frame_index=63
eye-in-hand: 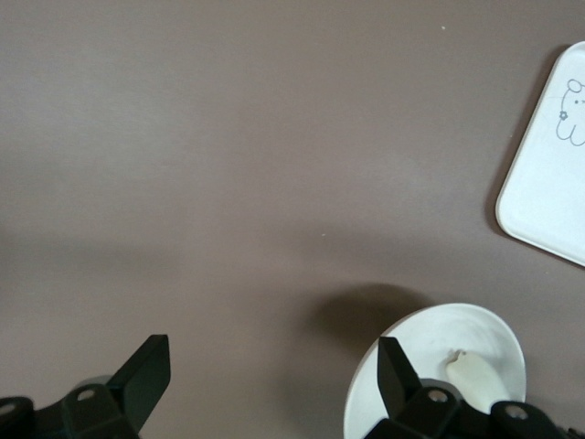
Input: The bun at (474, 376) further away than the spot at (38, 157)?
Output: Yes.
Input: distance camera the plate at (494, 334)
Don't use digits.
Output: Three hundred eighty-two millimetres.
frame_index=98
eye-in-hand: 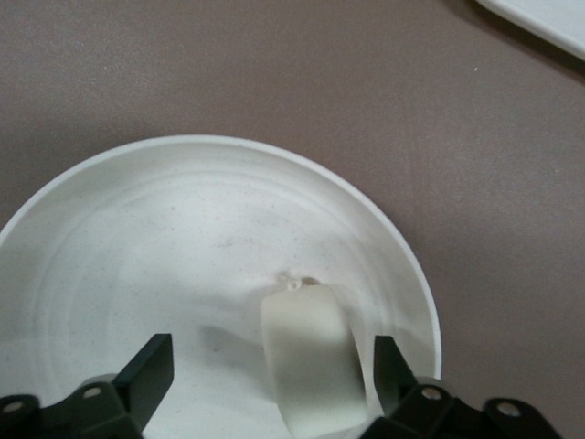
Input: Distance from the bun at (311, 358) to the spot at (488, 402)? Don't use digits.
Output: Sixty-two millimetres.
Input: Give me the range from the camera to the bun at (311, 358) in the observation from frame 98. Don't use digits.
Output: One hundred thirty-eight millimetres.
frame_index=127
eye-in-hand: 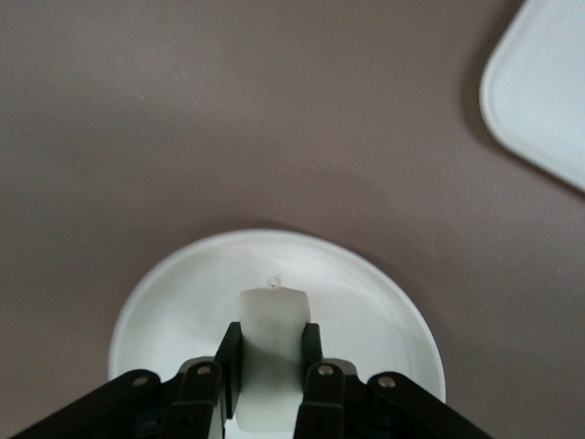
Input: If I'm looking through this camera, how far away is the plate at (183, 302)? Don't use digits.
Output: Two hundred twenty-one millimetres.
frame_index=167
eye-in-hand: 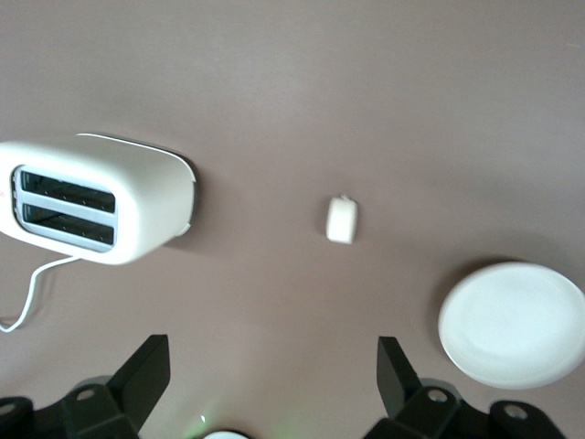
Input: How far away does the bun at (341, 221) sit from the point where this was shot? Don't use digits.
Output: Four hundred ninety-eight millimetres.
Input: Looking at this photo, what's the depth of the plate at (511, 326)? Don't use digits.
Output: Five hundred thirty-one millimetres.
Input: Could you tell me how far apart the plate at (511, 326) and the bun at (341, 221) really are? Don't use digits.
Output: Three hundred eight millimetres.
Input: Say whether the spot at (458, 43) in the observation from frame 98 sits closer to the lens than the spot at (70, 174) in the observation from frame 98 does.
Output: No.
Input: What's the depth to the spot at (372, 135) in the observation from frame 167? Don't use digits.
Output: Four hundred ninety-seven millimetres.
